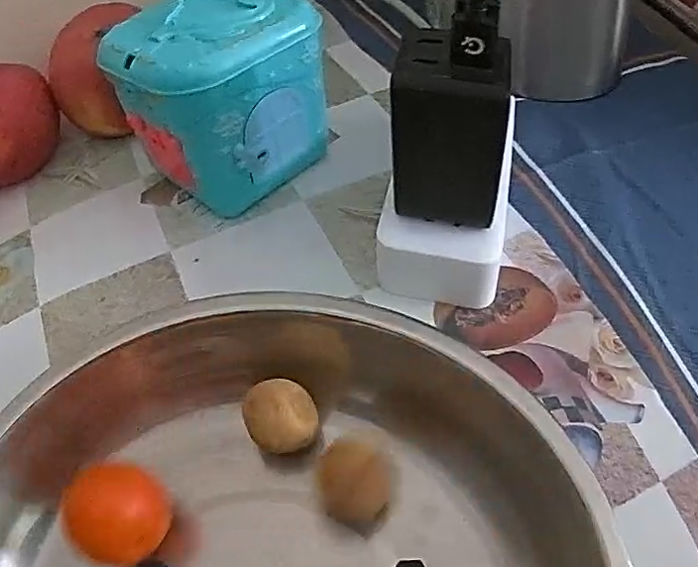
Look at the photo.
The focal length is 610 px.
The front-to-back separation from point (149, 400) back to point (75, 31) is 9 centimeters.
Taking depth into account, point (556, 101) and point (390, 240) are 17 centimeters apart.
The scene depth at point (556, 101) is 33 centimeters.
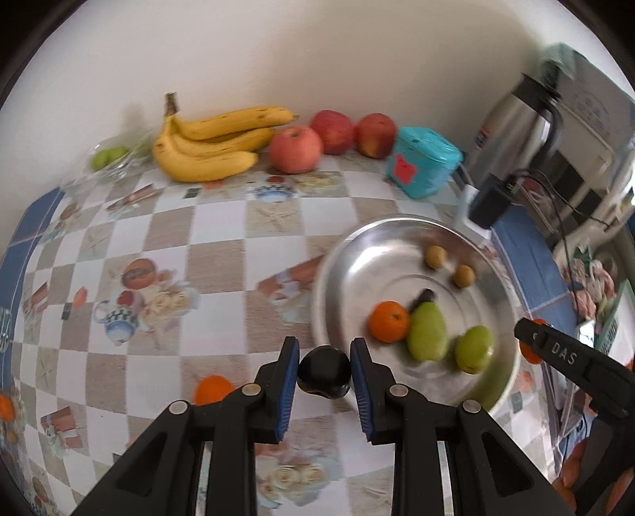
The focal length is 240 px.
Taking depth into account, point (447, 162) and point (375, 439) are 32 centimeters apart.
The scene depth at point (462, 152) is 46 centimeters.
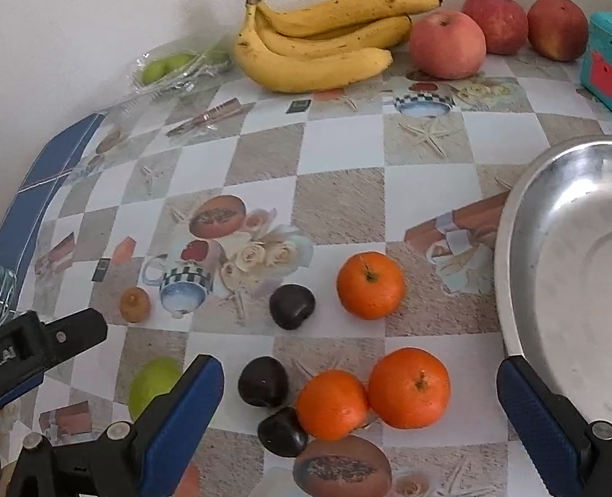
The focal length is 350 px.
Taking depth into account, point (587, 258) and point (283, 432) are 21 centimeters apart.
The scene depth at point (534, 249) is 17 centimeters.
